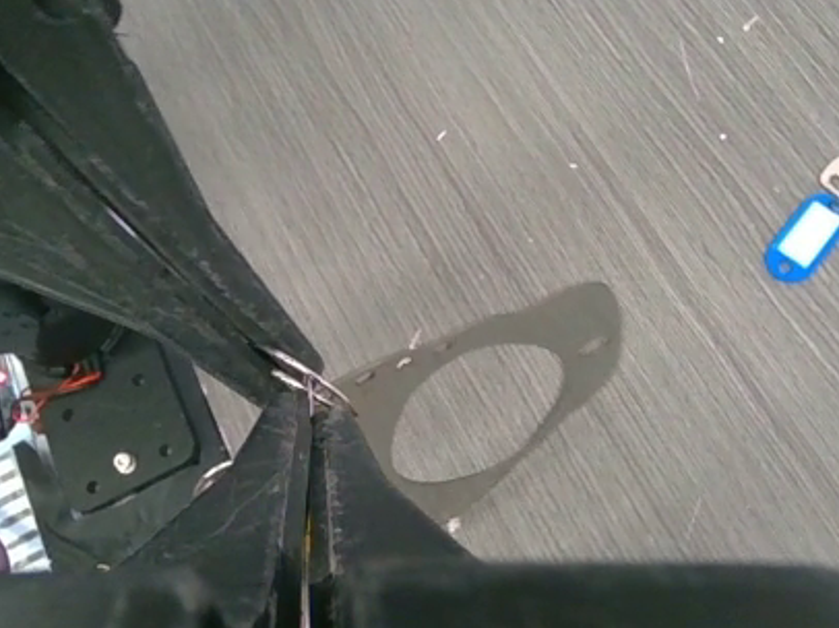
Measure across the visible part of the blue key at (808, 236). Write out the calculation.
Actual size ≈ 4.7 cm
Edges: (775, 278), (837, 200)
Size in the image = √((837 − 775)² + (278 − 200)²) = 100 px
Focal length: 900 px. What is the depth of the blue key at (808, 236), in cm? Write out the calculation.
Distance from the camera = focal length × actual size / size in the image = 900 × 4.7 / 100 = 42.3 cm
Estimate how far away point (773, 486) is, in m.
0.382
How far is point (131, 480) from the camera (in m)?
0.431
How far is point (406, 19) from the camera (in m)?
0.496
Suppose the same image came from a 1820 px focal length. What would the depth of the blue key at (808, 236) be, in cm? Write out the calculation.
Distance from the camera = focal length × actual size / size in the image = 1820 × 4.7 / 100 = 85.5 cm
